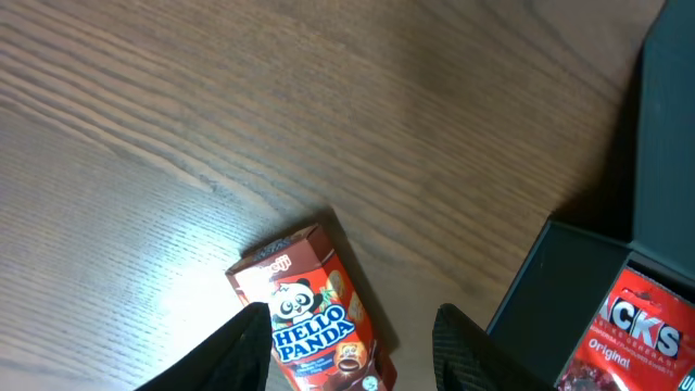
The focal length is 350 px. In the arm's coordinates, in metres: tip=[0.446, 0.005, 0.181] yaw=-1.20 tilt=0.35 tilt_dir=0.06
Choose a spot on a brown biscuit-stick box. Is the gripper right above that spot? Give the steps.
Brown biscuit-stick box: pixel (290, 276)
Spot straight below the gripper: (321, 210)
Offset right in the image ≈ -0.024 m
Offset up in the image ≈ -0.040 m
Image right, in the arm's axes = (cos(yaw), sin(yaw)) = (cos(-1.20), sin(-1.20)) = (0.362, -0.932)
Image up, in the arm's axes = (-sin(yaw), cos(yaw)) = (0.932, 0.362)
Move = offset right × image right + offset up × image up = -0.024 × (0.362, -0.932) + (-0.040) × (0.932, 0.362) = (-0.046, 0.008) m
New position = tip + move = (0.446, 0.005) + (-0.046, 0.008) = (0.400, 0.013) m
Length of the move = √((-0.046)² + 0.008²) = 0.047 m
Lined up (within 0.02 m)? 0.047 ≥ 0.02, so no
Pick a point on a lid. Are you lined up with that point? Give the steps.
Lid: pixel (665, 199)
Spot straight below the gripper: (321, 210)
Offset right in the image ≈ 0.229 m
Offset up in the image ≈ 0.016 m
Image right, in the arm's axes = (cos(yaw), sin(yaw)) = (cos(-1.20), sin(-1.20)) = (0.362, -0.932)
Image up, in the arm's axes = (-sin(yaw), cos(yaw)) = (0.932, 0.362)
Move = offset right × image right + offset up × image up = 0.229 × (0.362, -0.932) + 0.016 × (0.932, 0.362) = (0.098, -0.208) m
New position = tip + move = (0.446, 0.005) + (0.098, -0.208) = (0.544, -0.203) m
Length of the move = √(0.098² + (-0.208)²) = 0.230 m
Lined up (within 0.02 m)? 0.230 ≥ 0.02, so no
